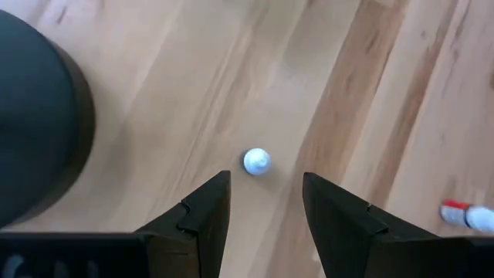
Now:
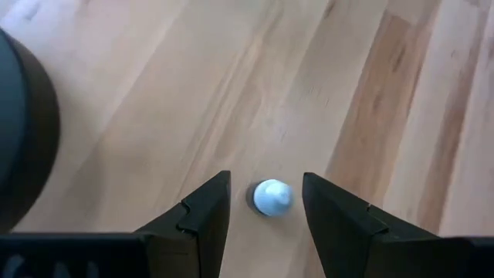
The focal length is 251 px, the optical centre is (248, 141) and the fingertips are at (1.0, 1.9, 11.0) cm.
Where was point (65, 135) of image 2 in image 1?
[99, 119]
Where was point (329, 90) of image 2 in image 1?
[309, 73]
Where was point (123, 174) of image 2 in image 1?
[145, 148]
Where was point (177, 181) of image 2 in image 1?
[186, 152]
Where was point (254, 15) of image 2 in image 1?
[244, 9]
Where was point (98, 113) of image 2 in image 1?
[122, 98]
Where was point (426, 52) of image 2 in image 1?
[398, 33]
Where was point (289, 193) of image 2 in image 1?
[270, 158]
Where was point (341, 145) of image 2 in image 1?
[316, 121]
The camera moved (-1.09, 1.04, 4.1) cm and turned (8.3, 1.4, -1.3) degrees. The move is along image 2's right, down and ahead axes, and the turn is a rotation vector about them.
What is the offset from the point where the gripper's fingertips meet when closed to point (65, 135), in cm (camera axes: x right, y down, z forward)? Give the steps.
Same point in image 1: (99, 119)
Lens distortion: small
Without the rotation = (99, 119) rotated by (-8.3, -1.4, 1.3) degrees = (91, 152)
Disparity in x = 91 - 65 = 26 px
Pixels from centre = 91 - 248 = -157 px
Depth = (focal length * move right - pixels from centre * move ahead) / disparity = (251 * (-1.09) - (-157) * 4.1) / 26 = (-273.59 - (-643.7)) / 26 = 370.11 / 26 = 14.2 cm
Right of the camera ≈ -10.5 cm
Down from the camera ≈ -0.3 cm
From the fingertips = (right, down, depth) - fingertips = (-10.5, -0.3, 14.2) - (1.0, 1.9, 11.0) = (-11.5, -2.2, 3.2) cm
If I closed now, would that point be between the fingertips? no
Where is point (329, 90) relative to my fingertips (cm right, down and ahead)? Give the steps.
Same point in image 1: (309, 73)
Lens distortion: small
Without the rotation = (309, 73) rotated by (-8.3, -1.4, 1.3) degrees = (302, 112)
Disparity in x = 302 - 329 = -27 px
Pixels from centre = 302 - 248 = 54 px
Depth = (focal length * move right - pixels from centre * move ahead) / disparity = (251 * (-1.09) - 54 * 4.1) / (-27) = (-273.59 - 221.4) / (-27) = -494.99 / (-27) = 18.3 cm
Right of the camera = (x - centre x) * depth / focal length = (329 - 248) * 18.3 / 251 = 5.9 cm
Down from the camera = (y - centre y) * depth / focal length = (90 - 141) * 18.3 / 251 = -3.7 cm
From the fingertips = (right, down, depth) - fingertips = (5.9, -3.7, 18.3) - (1.0, 1.9, 11.0) = (4.9, -5.6, 7.3) cm
If I closed now, would that point be between the fingertips? no
